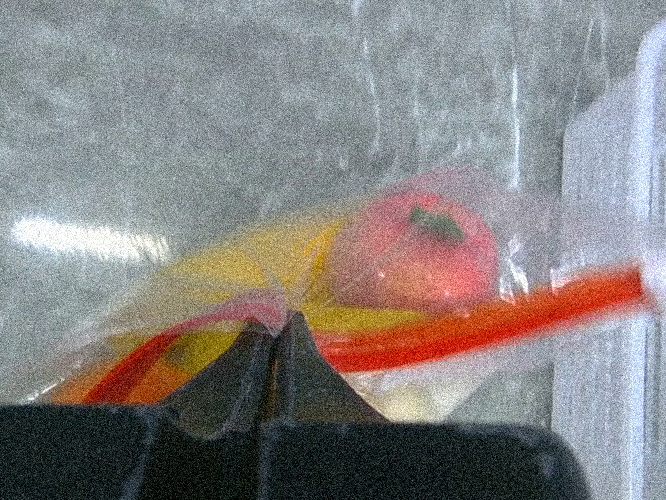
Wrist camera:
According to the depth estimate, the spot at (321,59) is 36 centimeters from the camera.
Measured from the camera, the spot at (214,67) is 33 centimeters away.
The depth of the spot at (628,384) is 32 centimeters.
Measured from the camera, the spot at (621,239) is 43 centimeters away.
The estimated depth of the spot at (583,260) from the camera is 42 centimeters.
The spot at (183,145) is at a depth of 32 centimeters.
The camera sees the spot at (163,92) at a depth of 32 centimeters.
